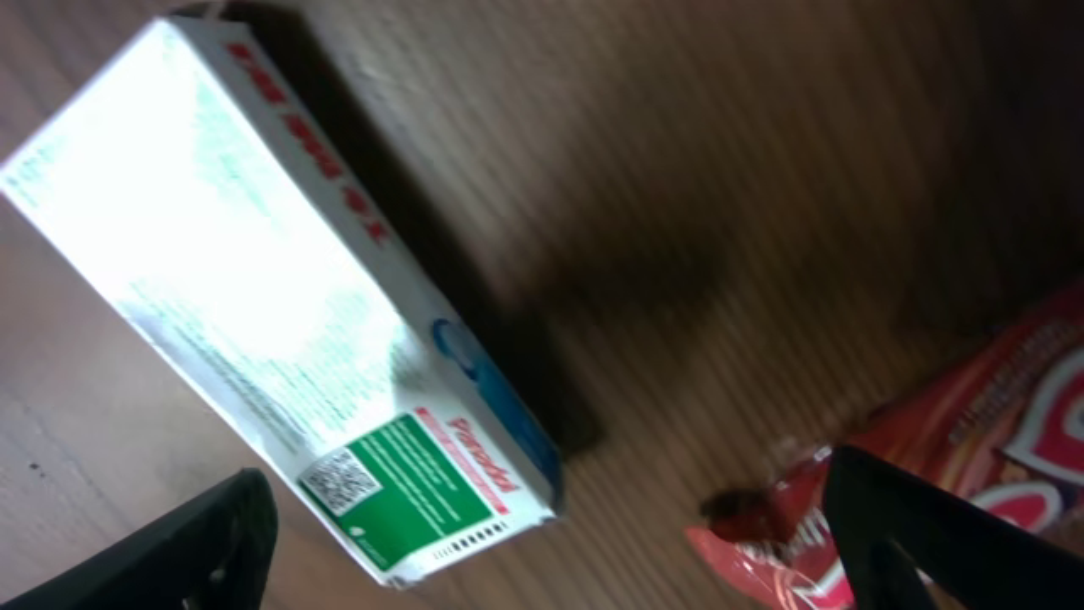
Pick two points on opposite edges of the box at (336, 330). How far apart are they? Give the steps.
True size ≈ 12.5 cm
Endpoints: (94, 78), (526, 528)
Size in pixels = sqrt((526 - 94)^2 + (528 - 78)^2) = 624 px
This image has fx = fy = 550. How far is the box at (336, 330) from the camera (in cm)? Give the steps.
Depth = focal length * true size / size in pixels = 550 * 12.5 / 624 = 11.0 cm
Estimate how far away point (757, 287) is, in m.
0.121
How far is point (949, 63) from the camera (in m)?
0.100
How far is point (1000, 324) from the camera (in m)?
0.119
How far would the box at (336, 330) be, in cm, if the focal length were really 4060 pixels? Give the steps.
Depth = focal length * true size / size in pixels = 4060 * 12.5 / 624 = 81.3 cm
